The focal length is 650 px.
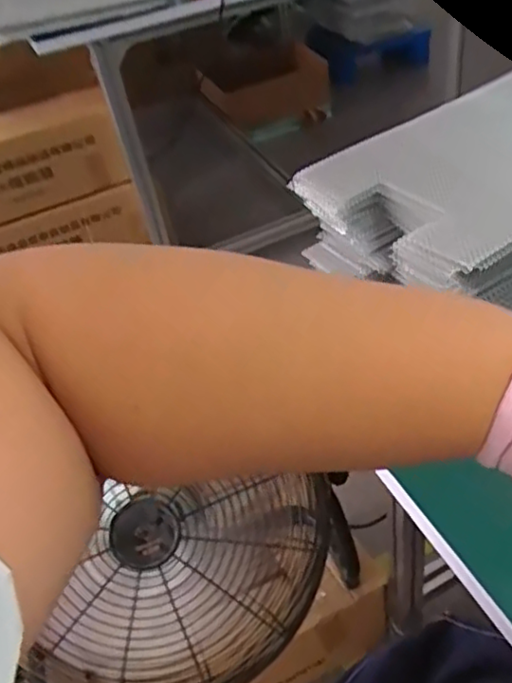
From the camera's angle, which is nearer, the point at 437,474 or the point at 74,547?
the point at 74,547

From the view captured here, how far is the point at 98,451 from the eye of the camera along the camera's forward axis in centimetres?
23.2

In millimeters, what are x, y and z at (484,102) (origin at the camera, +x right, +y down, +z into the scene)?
(222, -231, 627)

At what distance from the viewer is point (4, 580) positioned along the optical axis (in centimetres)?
17.0

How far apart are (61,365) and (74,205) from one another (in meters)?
1.49

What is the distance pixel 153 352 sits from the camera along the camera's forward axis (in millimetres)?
230

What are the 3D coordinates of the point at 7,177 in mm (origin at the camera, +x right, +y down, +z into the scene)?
(-544, -357, 1497)

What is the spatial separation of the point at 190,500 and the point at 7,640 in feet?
2.07

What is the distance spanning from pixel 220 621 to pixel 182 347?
2.096 ft

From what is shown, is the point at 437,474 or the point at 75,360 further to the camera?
the point at 437,474

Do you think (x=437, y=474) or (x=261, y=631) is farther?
(x=261, y=631)

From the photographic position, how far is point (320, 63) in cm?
267.8

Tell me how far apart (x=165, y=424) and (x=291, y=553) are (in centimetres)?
63.7

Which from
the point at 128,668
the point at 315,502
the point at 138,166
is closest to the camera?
the point at 128,668

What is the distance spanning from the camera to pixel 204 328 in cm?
24.0

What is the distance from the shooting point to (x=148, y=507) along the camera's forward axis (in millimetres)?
760

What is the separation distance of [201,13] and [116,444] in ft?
4.98

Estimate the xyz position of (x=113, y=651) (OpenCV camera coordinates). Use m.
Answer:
(-0.161, 0.352, 0.739)

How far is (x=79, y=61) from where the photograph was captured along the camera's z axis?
178.6 centimetres

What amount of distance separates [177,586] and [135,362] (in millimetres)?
606

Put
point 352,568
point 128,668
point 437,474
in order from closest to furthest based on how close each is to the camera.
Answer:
point 437,474, point 128,668, point 352,568

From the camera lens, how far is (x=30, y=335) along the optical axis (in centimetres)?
22.7

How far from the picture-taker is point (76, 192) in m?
1.64
